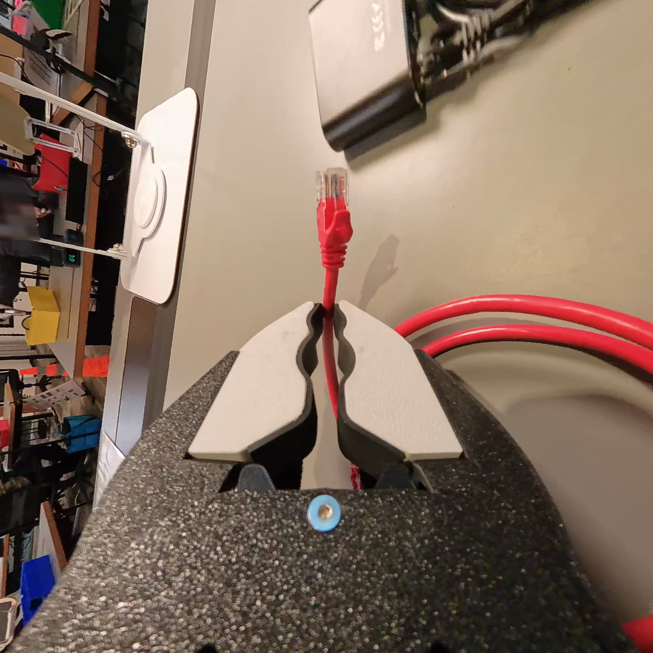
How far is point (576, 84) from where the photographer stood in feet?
0.339

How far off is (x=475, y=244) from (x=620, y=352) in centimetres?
6.3

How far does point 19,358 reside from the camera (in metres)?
4.121

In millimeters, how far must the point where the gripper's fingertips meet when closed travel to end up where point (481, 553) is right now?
113

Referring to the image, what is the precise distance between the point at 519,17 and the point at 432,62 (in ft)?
0.109

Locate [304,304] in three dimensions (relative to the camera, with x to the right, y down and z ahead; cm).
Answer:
(-1.0, -1.0, 12.1)

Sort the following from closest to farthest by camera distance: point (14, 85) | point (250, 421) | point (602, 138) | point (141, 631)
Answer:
1. point (141, 631)
2. point (250, 421)
3. point (602, 138)
4. point (14, 85)

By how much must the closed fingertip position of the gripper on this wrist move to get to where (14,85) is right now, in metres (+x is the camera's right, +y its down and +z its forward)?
(-0.308, -0.228, 0.127)

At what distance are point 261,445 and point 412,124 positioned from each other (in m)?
0.165

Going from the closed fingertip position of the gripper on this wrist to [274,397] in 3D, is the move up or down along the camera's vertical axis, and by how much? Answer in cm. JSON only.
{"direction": "down", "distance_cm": 3.0}

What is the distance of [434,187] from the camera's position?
13.4cm

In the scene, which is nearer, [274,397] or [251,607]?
[251,607]

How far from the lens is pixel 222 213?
9.69 inches

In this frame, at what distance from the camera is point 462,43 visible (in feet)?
0.391

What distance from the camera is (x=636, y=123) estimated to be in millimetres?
94

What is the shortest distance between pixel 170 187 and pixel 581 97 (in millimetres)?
339

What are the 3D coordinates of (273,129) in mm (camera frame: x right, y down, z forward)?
(-40, -149, 207)

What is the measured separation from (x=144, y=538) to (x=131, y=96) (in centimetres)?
175.9

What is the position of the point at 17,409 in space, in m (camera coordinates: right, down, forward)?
(-3.266, 0.880, 2.899)

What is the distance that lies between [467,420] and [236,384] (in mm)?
64

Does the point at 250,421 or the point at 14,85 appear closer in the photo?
the point at 250,421

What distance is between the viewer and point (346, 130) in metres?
0.147

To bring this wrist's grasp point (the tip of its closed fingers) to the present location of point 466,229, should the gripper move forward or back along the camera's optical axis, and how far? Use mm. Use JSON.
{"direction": "back", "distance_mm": 19}

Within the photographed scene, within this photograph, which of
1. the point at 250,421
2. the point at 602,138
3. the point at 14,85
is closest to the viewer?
the point at 250,421

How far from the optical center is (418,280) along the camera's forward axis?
13.8 centimetres

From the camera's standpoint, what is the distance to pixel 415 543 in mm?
46

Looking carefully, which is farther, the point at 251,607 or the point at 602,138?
the point at 602,138
